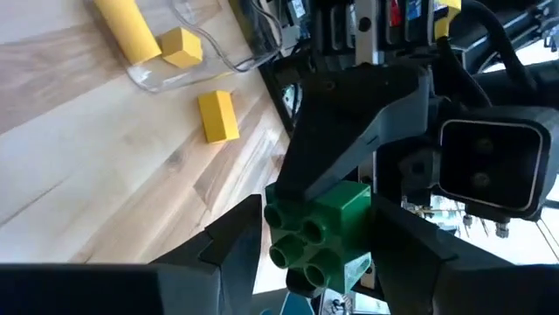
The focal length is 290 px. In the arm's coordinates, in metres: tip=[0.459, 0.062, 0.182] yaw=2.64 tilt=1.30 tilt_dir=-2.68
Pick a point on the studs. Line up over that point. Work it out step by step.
Studs: pixel (278, 220)
Going straight down, the gripper lands at: (36, 255)
Gap right in the image: about -0.014 m, ignoring height (the point only appears right of the landing spot because of the viewpoint)
Gap up in the image: about -0.009 m, ignoring height (the point only appears above the landing spot because of the viewpoint)
Image right, in the arm's axes = (cos(yaw), sin(yaw)) = (cos(2.64), sin(2.64)) = (-0.877, 0.481)
Image up, in the arm's axes = (-sin(yaw), cos(yaw)) = (-0.481, -0.877)
Move = gap right * image right + gap up * image up = -0.014 * (-0.877, 0.481) + (-0.009) * (-0.481, -0.877) = (0.017, 0.001) m
New position = tip + move = (0.459, 0.062) + (0.017, 0.001) = (0.476, 0.063) m
Distance to move = sqrt(0.017^2 + 0.001^2) = 0.017 m
Already lined up (within 0.02 m)? 0.017 < 0.02, so yes
